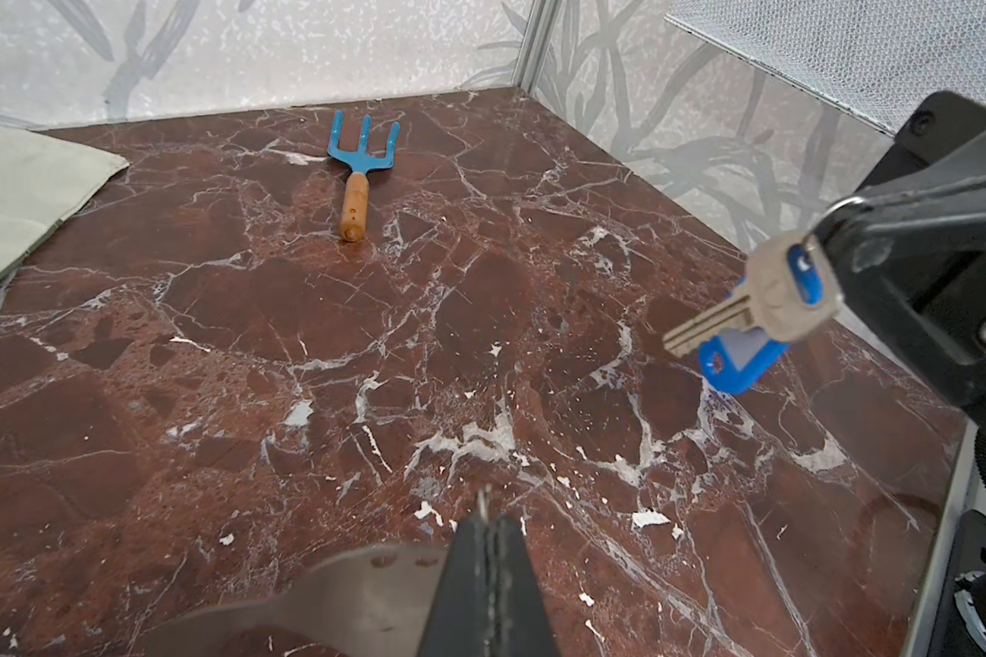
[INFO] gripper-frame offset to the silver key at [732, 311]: 6.2 cm right, 1.8 cm up, 4.8 cm forward
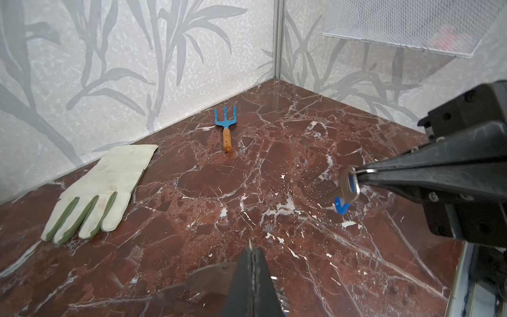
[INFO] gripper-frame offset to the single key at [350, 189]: 7.4 cm right, 0.7 cm up, 4.8 cm forward
